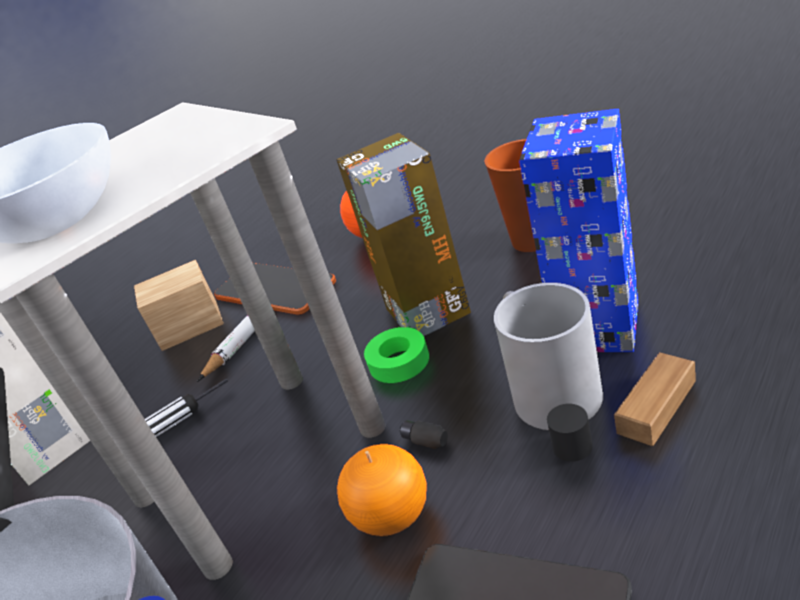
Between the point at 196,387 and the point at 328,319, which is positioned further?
the point at 196,387

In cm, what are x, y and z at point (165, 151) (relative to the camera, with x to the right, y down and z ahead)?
(-16.6, -10.5, 53.2)

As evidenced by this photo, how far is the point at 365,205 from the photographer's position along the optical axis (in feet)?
2.262

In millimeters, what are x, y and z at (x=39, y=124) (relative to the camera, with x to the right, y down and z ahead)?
(-907, -442, 1886)

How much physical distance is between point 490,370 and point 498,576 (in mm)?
223

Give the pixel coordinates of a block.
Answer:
(655,398)

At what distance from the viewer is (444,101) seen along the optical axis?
128.5cm

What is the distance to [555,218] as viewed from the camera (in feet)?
1.992

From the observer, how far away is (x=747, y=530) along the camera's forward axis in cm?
50.2

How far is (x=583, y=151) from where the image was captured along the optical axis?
567 millimetres

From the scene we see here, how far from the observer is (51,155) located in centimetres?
50.2

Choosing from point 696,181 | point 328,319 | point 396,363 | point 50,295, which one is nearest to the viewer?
point 50,295

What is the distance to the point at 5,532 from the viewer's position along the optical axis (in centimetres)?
54.4

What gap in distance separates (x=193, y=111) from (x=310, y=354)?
29.5 centimetres

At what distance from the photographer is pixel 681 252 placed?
76.8 cm

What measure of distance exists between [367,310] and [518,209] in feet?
0.650

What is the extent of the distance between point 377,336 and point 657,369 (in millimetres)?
274
